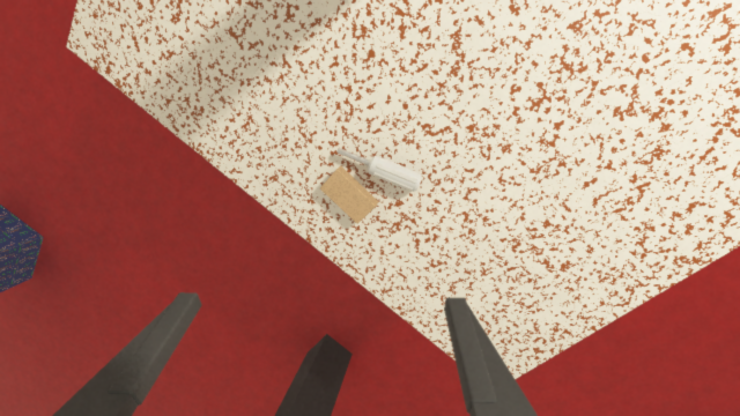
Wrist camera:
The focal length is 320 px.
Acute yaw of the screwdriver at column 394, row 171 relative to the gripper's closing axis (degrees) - 20 degrees
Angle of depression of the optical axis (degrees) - 66 degrees
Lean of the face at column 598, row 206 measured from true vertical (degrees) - 90 degrees
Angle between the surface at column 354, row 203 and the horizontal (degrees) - 0 degrees
